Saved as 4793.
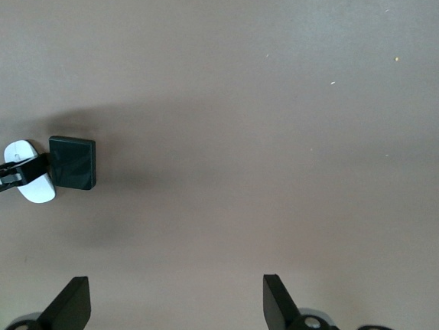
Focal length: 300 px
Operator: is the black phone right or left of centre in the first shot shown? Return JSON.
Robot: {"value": "left"}
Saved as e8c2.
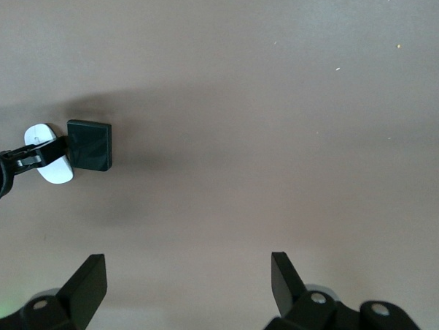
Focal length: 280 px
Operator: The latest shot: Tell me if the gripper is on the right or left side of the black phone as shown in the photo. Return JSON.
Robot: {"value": "right"}
